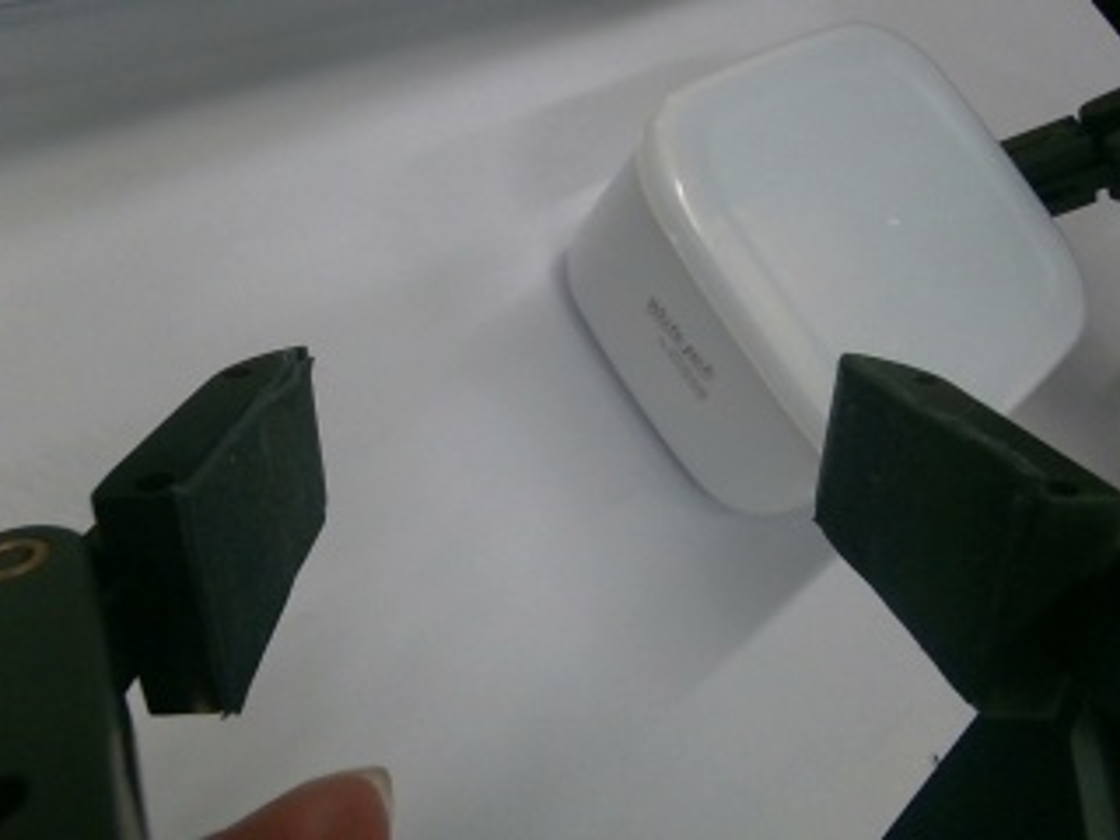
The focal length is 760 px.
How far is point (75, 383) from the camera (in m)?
0.172
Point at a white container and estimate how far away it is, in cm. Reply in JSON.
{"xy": [817, 225], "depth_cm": 18.5}
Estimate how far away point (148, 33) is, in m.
0.207
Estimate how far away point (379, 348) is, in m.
0.203
